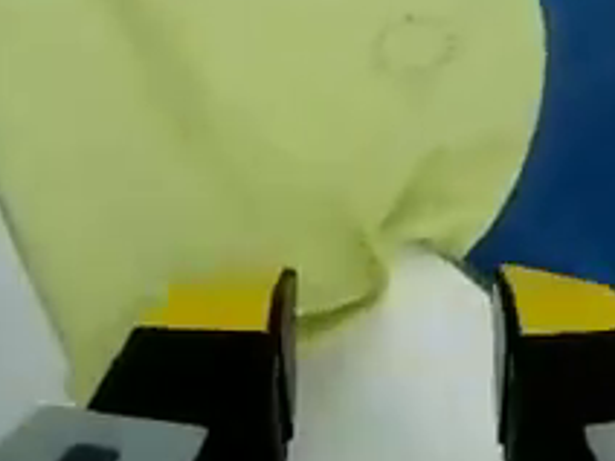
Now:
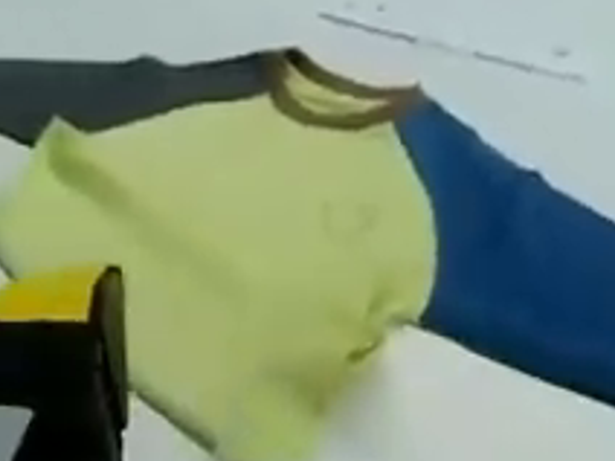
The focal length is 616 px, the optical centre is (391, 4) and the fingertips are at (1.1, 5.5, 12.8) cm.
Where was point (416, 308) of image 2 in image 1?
[475, 221]
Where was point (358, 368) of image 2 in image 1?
[337, 332]
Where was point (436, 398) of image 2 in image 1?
[455, 392]
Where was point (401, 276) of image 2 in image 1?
[461, 166]
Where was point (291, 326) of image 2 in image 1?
[258, 216]
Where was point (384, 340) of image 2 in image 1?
[388, 286]
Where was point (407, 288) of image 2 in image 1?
[467, 186]
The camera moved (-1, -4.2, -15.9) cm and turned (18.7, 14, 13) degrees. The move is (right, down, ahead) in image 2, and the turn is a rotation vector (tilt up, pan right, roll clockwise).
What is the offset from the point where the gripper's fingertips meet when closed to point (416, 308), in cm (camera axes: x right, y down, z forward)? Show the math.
Match in image 1: (475, 221)
Lens distortion: too large to triangulate
Depth by eye ≈ 32.2 cm
Right of the camera ≈ 1.4 cm
Down from the camera ≈ 17.4 cm
From the fingertips = (right, down, depth) − fingertips = (1.4, 17.4, 32.2) − (1.1, 5.5, 12.8) = (0.3, 11.9, 19.4) cm
Between the fingers? no
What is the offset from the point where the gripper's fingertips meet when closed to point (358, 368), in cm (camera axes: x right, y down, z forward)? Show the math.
Match in image 1: (337, 332)
Lens distortion: too large to triangulate
Depth by eye ≈ 28.9 cm
Right of the camera ≈ -1.8 cm
Down from the camera ≈ 19.6 cm
From the fingertips = (right, down, depth) − fingertips = (-1.8, 19.6, 28.9) − (1.1, 5.5, 12.8) = (-2.9, 14.1, 16.1) cm
Between the fingers? no
